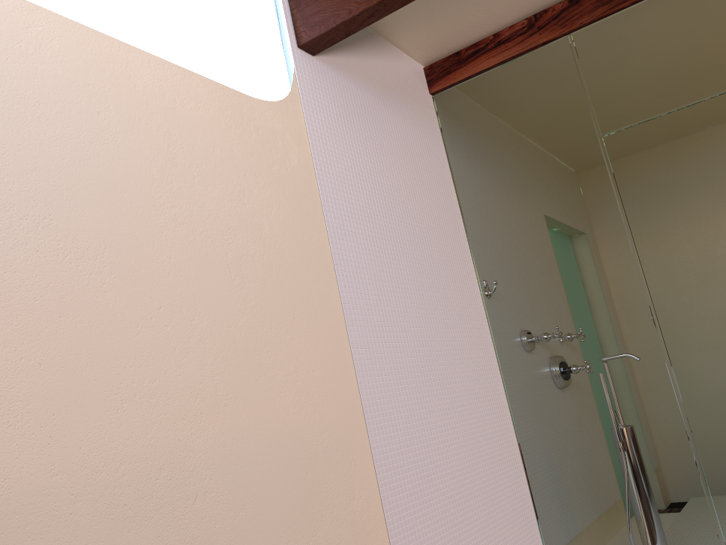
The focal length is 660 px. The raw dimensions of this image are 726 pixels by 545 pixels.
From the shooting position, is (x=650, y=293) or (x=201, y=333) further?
(x=650, y=293)

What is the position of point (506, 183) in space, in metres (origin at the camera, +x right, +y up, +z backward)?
(0.63, 0.39, -2.92)

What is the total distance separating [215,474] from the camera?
1448 mm

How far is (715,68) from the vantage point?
8.24 feet

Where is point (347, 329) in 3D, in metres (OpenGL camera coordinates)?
(-0.05, -0.17, -2.01)

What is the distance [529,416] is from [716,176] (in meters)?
1.17

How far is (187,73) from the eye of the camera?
1.80 metres

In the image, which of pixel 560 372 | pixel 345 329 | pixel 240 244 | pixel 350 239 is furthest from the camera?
pixel 560 372

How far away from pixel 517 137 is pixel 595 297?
0.78 metres

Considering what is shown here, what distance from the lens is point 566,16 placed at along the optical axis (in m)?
2.86

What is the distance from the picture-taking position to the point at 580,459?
8.64 feet

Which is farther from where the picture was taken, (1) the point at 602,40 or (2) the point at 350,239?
(1) the point at 602,40

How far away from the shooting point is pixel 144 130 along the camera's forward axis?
5.24 feet

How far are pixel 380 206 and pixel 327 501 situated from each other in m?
1.11

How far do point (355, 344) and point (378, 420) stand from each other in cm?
24

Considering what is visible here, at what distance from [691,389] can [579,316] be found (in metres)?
0.49

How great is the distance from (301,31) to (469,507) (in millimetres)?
1754

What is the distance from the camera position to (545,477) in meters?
2.71

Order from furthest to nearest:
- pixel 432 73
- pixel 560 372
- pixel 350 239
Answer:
1. pixel 432 73
2. pixel 560 372
3. pixel 350 239

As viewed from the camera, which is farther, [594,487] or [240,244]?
[594,487]

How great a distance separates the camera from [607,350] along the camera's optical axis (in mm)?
2602

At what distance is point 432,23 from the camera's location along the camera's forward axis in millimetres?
2908

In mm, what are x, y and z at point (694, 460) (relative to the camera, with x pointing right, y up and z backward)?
(1216, -690, -2404)
